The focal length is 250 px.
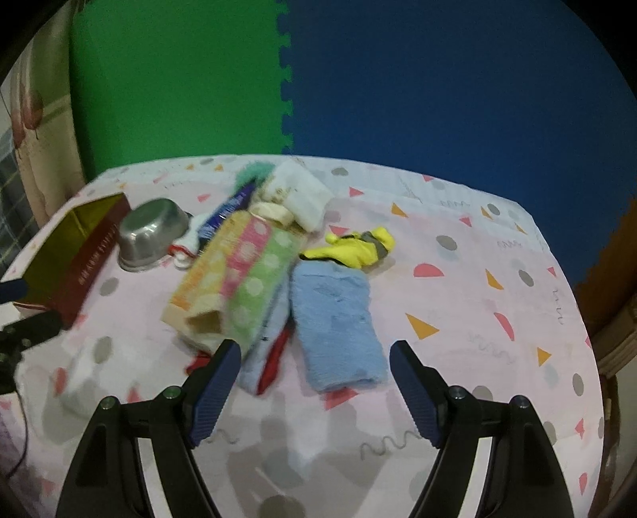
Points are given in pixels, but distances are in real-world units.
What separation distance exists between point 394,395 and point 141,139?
780mm

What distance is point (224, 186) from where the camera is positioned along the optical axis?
1.243ft

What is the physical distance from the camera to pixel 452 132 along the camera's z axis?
1.159 feet

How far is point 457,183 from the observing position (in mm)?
421

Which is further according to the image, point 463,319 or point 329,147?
point 329,147

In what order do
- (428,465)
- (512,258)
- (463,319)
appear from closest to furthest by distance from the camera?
1. (428,465)
2. (463,319)
3. (512,258)

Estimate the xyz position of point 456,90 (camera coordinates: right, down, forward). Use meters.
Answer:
(0.258, -0.335, 0.292)

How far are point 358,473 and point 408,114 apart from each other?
51.2 cm

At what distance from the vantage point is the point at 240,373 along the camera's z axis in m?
0.163

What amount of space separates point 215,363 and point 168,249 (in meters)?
0.235

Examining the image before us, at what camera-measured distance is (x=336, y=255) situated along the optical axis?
21.9cm

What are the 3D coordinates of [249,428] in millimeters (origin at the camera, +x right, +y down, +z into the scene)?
(-47, 110, 148)

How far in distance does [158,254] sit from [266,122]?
350 millimetres

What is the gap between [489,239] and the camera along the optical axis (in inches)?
12.13

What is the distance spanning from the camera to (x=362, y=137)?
41.3cm

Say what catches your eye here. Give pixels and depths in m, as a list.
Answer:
- pastel dotted cloth (235, 274): 0.172 m
- folded light-blue terry towel (337, 323): 0.179 m

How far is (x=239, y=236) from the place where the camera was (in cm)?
18.9

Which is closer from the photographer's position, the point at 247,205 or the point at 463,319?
the point at 463,319
